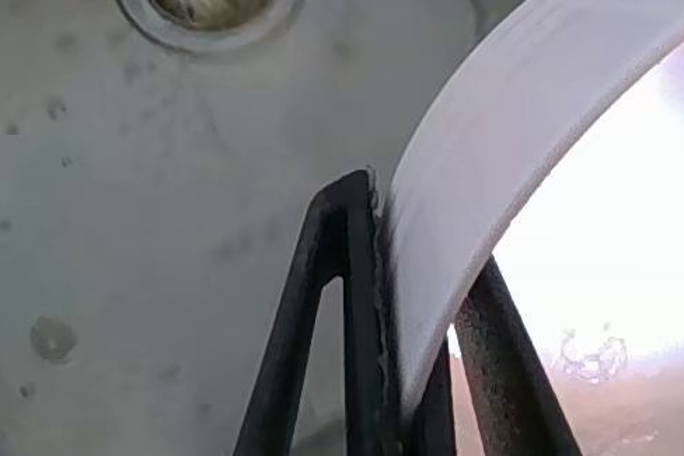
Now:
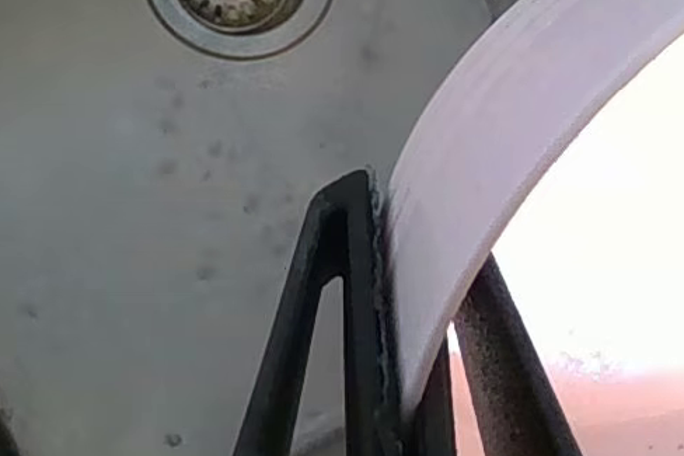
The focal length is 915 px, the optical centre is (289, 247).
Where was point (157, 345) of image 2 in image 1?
[135, 350]
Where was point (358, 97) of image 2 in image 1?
[332, 93]
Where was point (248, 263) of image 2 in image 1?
[225, 264]
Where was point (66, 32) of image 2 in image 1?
[34, 35]
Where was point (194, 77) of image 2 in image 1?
[165, 77]
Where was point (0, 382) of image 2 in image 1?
out of view
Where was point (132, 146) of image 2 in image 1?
[104, 149]
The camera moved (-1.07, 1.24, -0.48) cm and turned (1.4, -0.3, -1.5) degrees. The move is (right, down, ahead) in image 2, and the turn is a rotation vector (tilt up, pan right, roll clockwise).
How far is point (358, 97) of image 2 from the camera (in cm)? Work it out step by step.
In image 1: (332, 93)
Lens distortion: small
Corrected for the turn = (332, 93) rotated by (-1.4, 0.3, 1.5) degrees = (340, 117)
Parallax in y = 117 − 97 = 20 px
Pixels from centre = 117 − 247 = -130 px
Depth = (focal length × move down − pixels from centre × move ahead) / parallax = (915 × 1.24 − (-130) × (-0.48)) / 20 = (1134.6 − 62.4) / 20 = 1072.2 / 20 = 53.6 cm
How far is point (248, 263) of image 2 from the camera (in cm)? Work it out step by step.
In image 1: (225, 264)
Lens distortion: small
Corrected for the turn = (225, 264) rotated by (-1.4, 0.3, 1.5) degrees = (229, 285)
Parallax in y = 285 − 263 = 22 px
Pixels from centre = 285 − 247 = 38 px
Depth = (focal length × move down − pixels from centre × move ahead) / parallax = (915 × 1.24 − 38 × (-0.48)) / 22 = (1134.6 − (-18.24)) / 22 = 1152.84 / 22 = 52.4 cm
